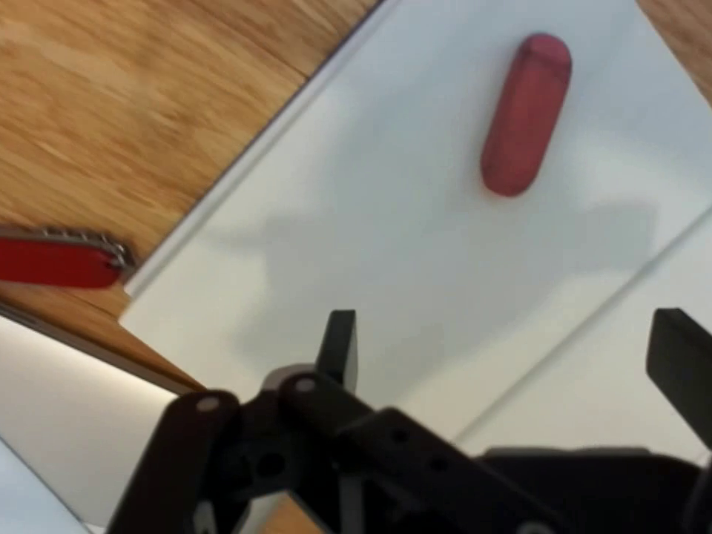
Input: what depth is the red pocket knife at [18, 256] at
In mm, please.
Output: around 238 mm
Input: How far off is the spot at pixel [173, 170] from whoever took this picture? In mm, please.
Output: around 241 mm
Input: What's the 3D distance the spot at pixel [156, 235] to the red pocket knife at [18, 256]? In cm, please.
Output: around 5.3 cm
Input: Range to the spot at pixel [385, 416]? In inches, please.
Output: around 3.8 in
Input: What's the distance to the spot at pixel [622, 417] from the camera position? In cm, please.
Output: around 25.0 cm
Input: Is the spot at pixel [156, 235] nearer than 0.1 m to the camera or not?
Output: no
